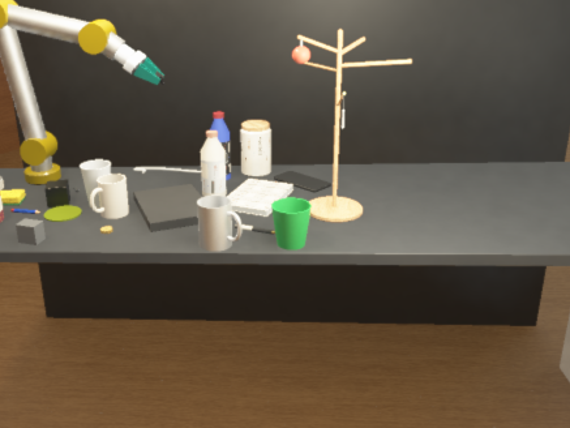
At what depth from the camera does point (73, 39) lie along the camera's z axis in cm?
162.9

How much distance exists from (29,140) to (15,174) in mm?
195

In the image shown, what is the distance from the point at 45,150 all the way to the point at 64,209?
248 mm

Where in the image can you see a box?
(168, 206)

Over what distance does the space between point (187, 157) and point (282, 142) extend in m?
0.340

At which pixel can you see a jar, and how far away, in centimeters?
(256, 148), 180.4 centimeters

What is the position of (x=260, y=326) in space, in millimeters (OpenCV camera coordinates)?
(-99, 434, 2441)

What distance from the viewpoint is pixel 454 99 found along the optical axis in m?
2.146

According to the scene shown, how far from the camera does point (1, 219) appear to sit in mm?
1523

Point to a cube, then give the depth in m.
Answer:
(58, 193), 1.610 m

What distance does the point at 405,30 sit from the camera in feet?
6.718

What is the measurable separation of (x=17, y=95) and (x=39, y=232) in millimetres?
503

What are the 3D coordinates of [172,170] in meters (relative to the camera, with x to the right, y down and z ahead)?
(-0.346, -0.135, 1.894)

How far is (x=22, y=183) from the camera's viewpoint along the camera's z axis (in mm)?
1791

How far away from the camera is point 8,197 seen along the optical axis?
1623 millimetres

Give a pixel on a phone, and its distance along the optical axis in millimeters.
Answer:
(303, 182), 1788 millimeters

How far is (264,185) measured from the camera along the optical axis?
5.698ft

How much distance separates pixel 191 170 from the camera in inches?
74.05
